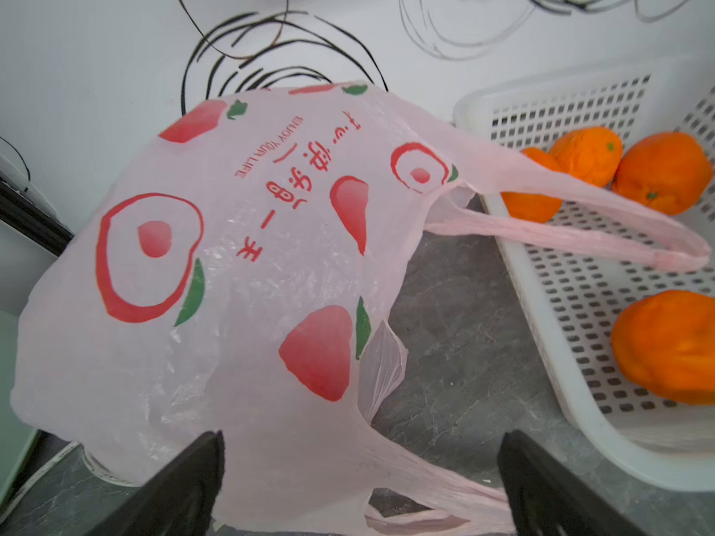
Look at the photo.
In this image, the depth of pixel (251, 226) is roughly 16 centimeters.
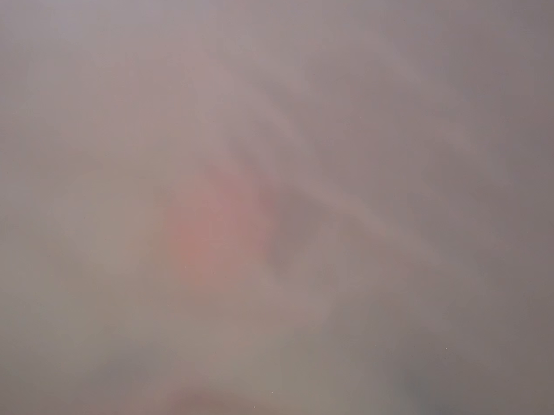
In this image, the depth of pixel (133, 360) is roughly 7 centimeters.
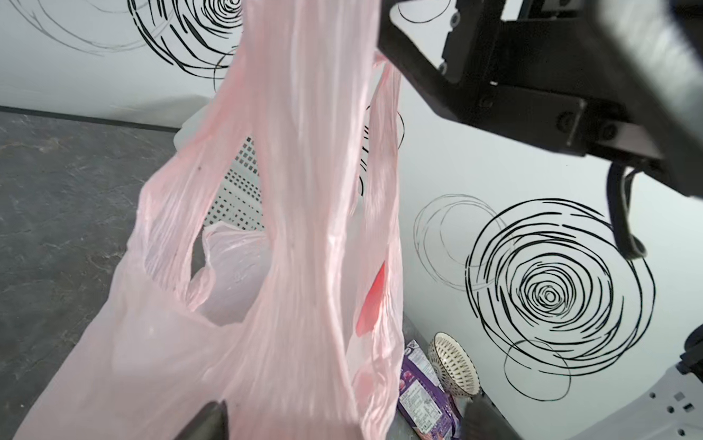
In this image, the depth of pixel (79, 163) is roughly 45 centimeters.
